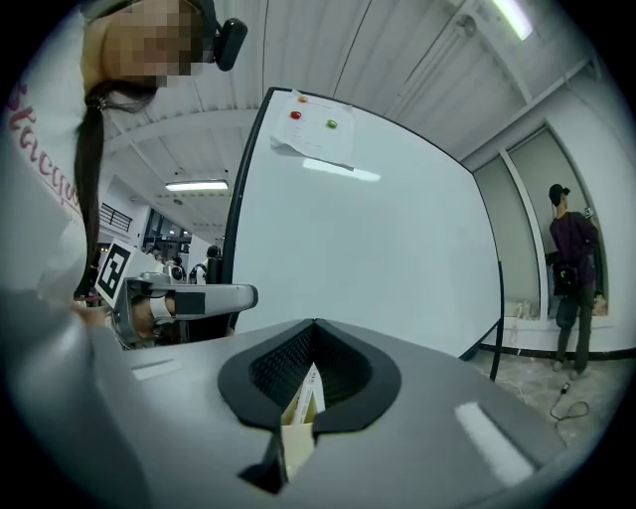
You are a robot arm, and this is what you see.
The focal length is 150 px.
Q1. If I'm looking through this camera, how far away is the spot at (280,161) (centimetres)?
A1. About 27.2cm.

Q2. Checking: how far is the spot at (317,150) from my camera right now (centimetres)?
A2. About 29.8cm.

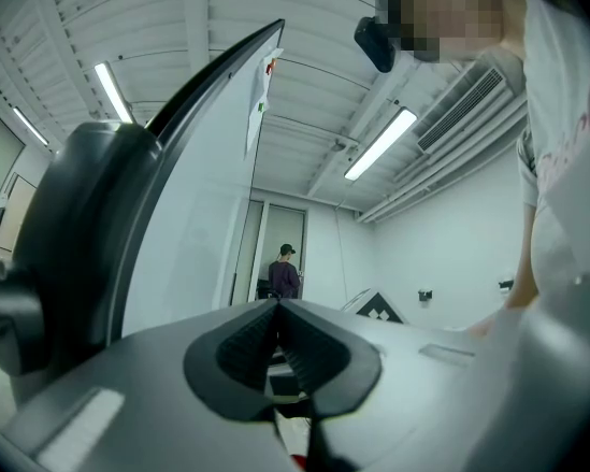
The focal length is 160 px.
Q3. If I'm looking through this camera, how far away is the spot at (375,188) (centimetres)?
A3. About 242.3cm.

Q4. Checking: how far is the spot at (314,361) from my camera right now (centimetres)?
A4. About 7.6cm.

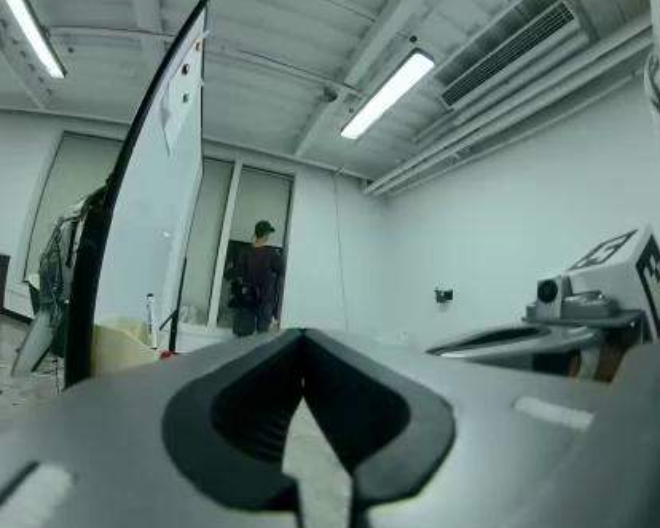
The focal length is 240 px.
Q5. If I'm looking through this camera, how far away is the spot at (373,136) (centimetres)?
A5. About 233.7cm.

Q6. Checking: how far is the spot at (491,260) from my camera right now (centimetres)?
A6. About 201.5cm.

